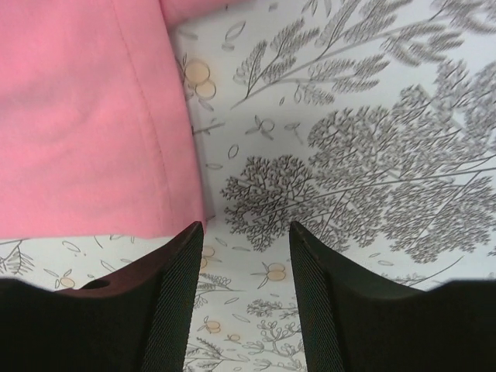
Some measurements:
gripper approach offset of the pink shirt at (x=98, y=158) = 2.4 centimeters
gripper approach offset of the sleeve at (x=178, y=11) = 4.1 centimeters
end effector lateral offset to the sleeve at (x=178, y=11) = left 2.5 centimeters
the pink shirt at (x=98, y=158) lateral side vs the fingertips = left
